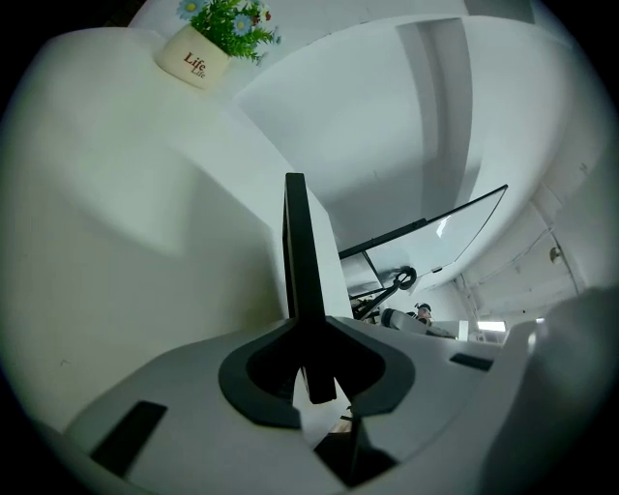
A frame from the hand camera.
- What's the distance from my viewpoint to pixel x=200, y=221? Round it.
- 12 cm
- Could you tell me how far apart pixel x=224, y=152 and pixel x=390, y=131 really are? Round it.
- 65 cm
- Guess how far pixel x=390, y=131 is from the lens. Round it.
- 48 cm
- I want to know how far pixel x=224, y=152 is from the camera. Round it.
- 17 cm
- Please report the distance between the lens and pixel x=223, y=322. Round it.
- 10 cm
